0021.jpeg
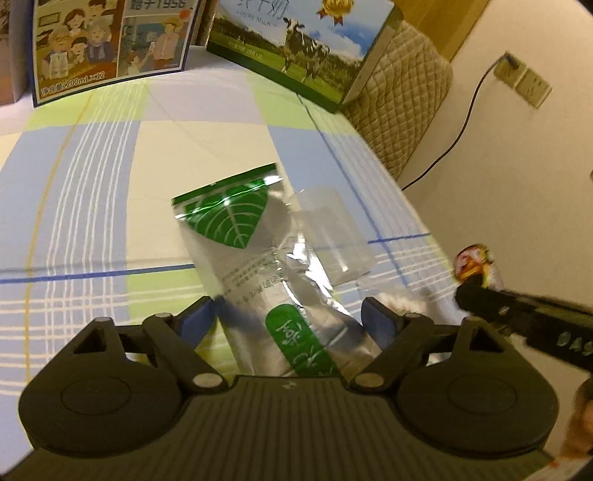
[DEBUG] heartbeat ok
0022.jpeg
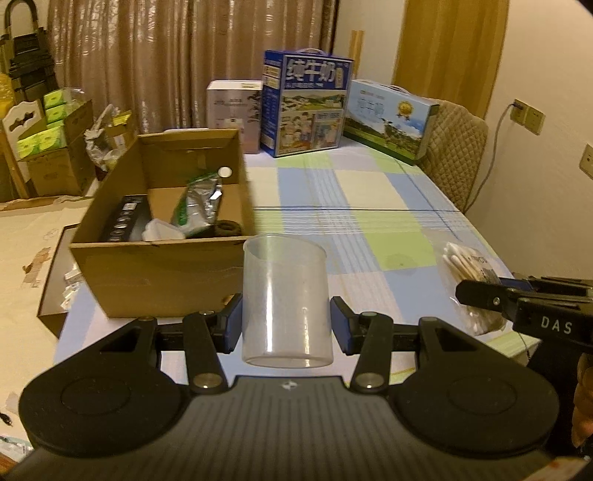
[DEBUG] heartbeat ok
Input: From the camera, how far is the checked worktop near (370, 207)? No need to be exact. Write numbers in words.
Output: five hundred eighty millimetres
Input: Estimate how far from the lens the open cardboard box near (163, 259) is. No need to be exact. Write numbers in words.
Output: two hundred fifty-nine millimetres
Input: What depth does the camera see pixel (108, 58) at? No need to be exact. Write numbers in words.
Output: one thousand one hundred sixty-eight millimetres
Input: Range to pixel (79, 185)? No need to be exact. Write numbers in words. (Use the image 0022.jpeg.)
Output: nine hundred sixty-six millimetres
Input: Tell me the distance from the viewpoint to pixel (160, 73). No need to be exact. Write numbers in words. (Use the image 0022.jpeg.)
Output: one thousand three hundred fifty-five millimetres
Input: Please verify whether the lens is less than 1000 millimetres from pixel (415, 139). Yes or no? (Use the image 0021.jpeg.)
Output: yes
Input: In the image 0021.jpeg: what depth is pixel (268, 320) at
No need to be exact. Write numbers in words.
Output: one hundred thirty-four millimetres
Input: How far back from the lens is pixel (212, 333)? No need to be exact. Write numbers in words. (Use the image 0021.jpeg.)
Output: one hundred fifty-four millimetres
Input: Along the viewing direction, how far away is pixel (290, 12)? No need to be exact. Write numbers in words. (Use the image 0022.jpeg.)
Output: one thousand two hundred eleven millimetres
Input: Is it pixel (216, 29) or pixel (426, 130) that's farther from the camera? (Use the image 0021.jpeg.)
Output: pixel (426, 130)
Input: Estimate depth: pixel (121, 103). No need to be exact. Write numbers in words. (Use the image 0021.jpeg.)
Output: two hundred forty-six millimetres
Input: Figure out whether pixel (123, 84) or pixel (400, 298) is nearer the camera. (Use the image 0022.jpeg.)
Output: pixel (400, 298)
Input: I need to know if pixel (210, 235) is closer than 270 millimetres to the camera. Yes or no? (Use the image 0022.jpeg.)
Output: no
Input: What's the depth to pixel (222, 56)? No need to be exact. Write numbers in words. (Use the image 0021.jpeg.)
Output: four hundred four millimetres
